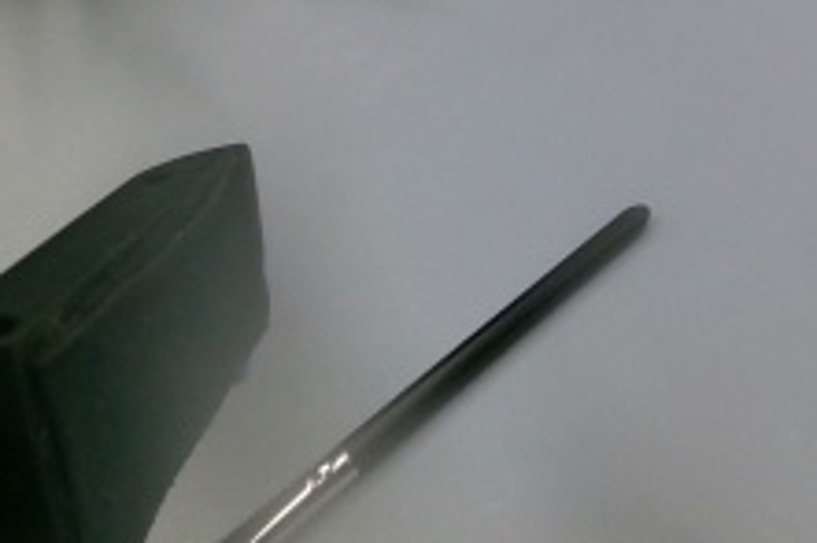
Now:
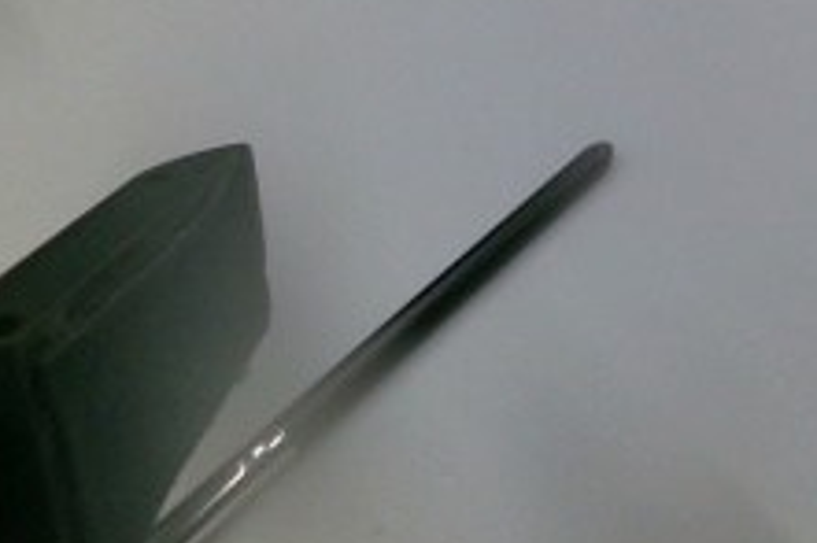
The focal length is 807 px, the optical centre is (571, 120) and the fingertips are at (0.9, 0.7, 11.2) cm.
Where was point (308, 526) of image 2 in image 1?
[369, 539]
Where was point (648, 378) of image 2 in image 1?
[677, 418]
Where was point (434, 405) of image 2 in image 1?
[482, 437]
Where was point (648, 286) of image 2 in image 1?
[679, 335]
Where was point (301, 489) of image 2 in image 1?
[364, 507]
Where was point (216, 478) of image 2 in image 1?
[286, 493]
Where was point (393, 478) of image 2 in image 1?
[445, 500]
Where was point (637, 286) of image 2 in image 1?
[669, 335]
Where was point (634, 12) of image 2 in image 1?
[670, 86]
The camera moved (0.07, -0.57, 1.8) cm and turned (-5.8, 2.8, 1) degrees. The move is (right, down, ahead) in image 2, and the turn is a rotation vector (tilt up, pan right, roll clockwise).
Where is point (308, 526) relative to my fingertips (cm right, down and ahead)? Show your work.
Same point in image 1: (369, 539)
Lens distortion: small
Without the rotation = (369, 539) rotated by (5.8, -2.8, -1) degrees = (343, 448)
Parallax in y = 448 - 526 = -78 px
Pixels from centre = 448 - 120 = 328 px
Depth = (focal length · move down - pixels from centre · move ahead) / parallax = (807 · (-0.57) - 328 · 1.8) / (-78) = (-459.99 - 590.4) / (-78) = -1050.39 / (-78) = 13.5 cm
Right of the camera = (x - centre x) · depth / focal length = (308 - 571) · 13.5 / 807 = -4.4 cm
Down from the camera = (y - centre y) · depth / focal length = (526 - 120) · 13.5 / 807 = 6.8 cm
Offset = (right, down, depth) - fingertips = (-4.4, 6.8, 13.5) - (0.9, 0.7, 11.2) = (-5.3, 6.1, 2.3) cm
Between the fingers? no
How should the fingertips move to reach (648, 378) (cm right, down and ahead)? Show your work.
Same point in image 1: (677, 418)
Lens distortion: small
Without the rotation = (677, 418) rotated by (5.8, -2.8, -1) degrees = (639, 325)
Parallax in y = 325 - 378 = -53 px
Pixels from centre = 325 - 120 = 205 px
Depth = (focal length · move down - pixels from centre · move ahead) / parallax = (807 · (-0.57) - 205 · 1.8) / (-53) = (-459.99 - 369) / (-53) = -828.99 / (-53) = 15.6 cm
Right of the camera = (x - centre x) · depth / focal length = (648 - 571) · 15.6 / 807 = 1.5 cm
Down from the camera = (y - centre y) · depth / focal length = (378 - 120) · 15.6 / 807 = 5.0 cm
Offset = (right, down, depth) - fingertips = (1.5, 5.0, 15.6) - (0.9, 0.7, 11.2) = (0.6, 4.3, 4.4) cm
Between the fingers? no
